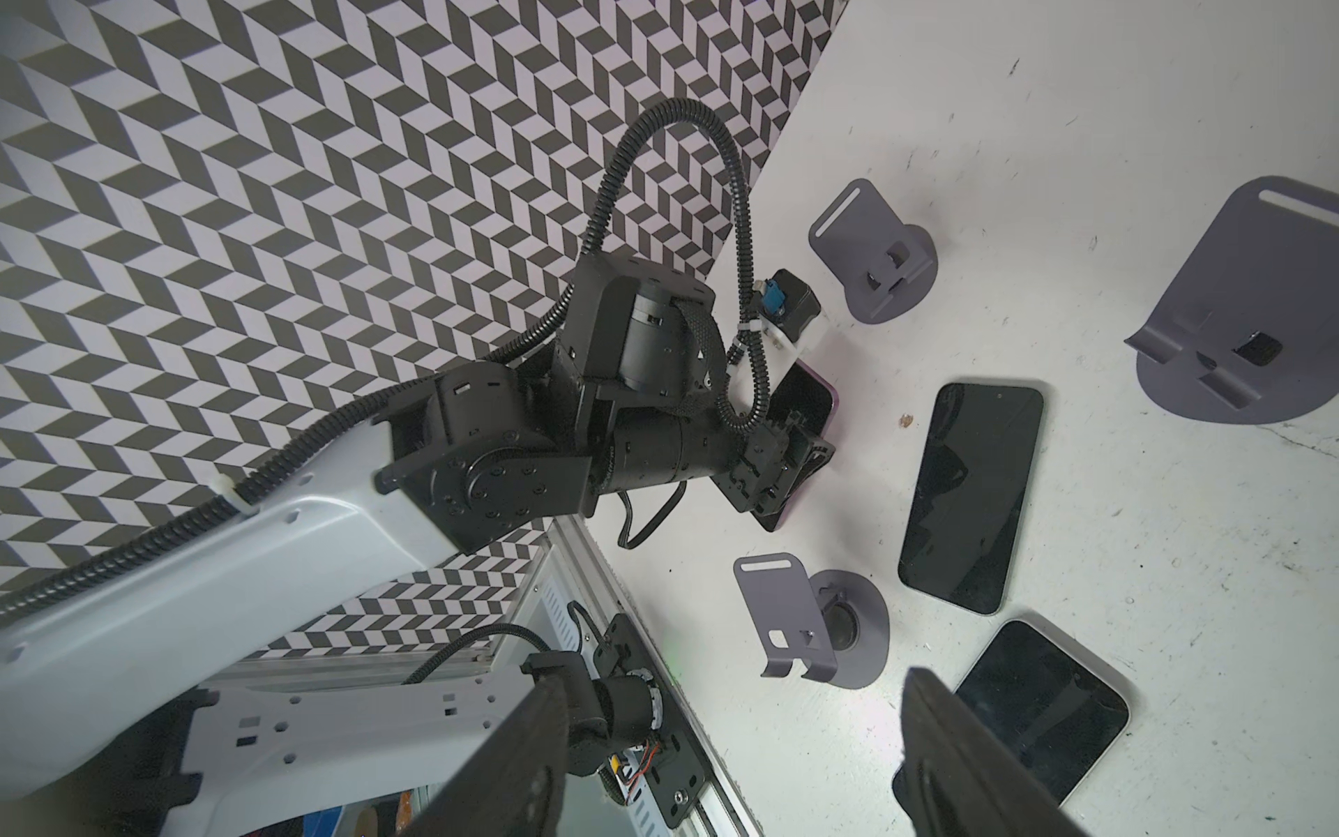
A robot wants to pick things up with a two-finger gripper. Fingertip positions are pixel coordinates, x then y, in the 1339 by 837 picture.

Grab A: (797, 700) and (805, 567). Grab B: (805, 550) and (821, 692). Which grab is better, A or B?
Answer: B

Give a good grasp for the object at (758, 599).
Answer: [[745, 619], [854, 612]]

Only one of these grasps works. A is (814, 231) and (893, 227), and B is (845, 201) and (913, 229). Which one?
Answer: B

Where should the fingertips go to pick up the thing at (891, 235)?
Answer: [[814, 262], [891, 193]]

